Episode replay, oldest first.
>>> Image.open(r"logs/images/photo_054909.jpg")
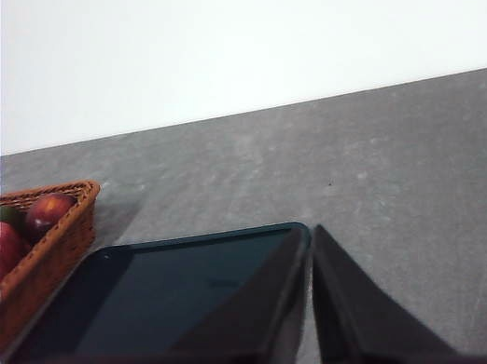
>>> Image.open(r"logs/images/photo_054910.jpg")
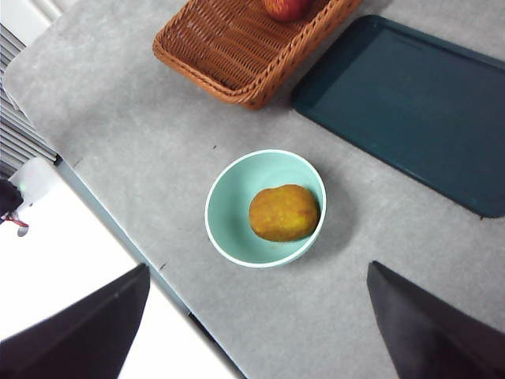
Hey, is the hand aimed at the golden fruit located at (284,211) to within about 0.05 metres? Nope.
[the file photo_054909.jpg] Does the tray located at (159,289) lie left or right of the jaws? Left.
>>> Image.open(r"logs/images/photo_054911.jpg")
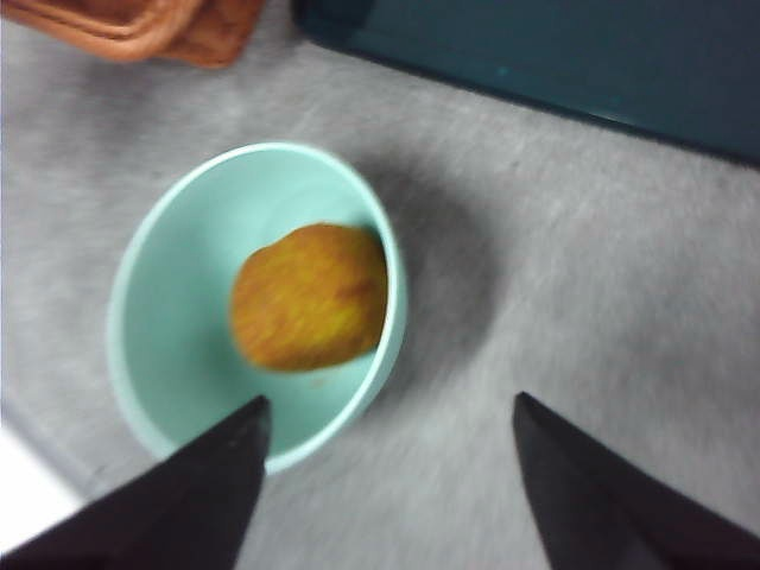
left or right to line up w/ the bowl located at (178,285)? Left.
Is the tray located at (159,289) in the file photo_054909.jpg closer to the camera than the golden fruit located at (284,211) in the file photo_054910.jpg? Nope.
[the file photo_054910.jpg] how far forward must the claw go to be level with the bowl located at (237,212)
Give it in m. 0.246 metres.
